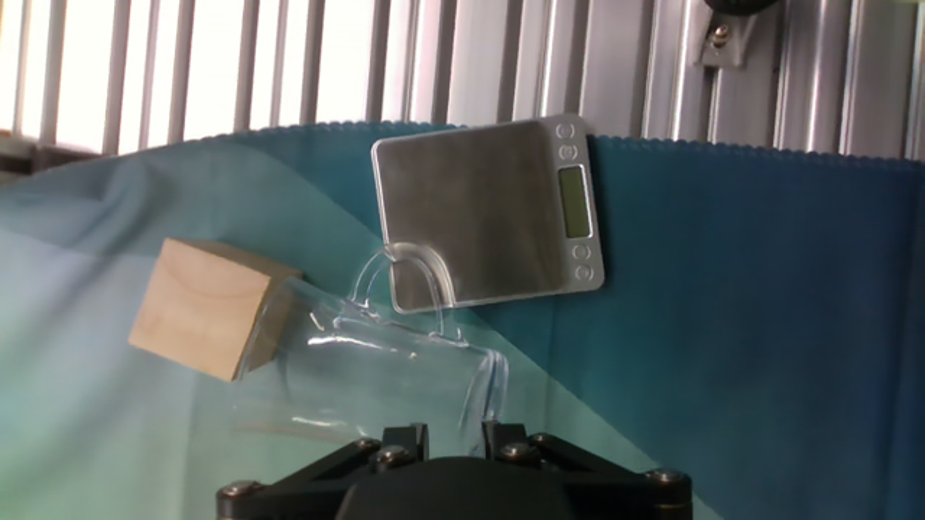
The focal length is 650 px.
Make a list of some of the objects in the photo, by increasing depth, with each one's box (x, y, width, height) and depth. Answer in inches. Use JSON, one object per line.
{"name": "wooden block", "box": [129, 238, 172, 143], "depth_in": 13.5}
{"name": "silver digital scale", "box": [371, 114, 233, 198], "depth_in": 15.1}
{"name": "clear plastic pitcher", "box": [234, 246, 273, 209], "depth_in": 15.7}

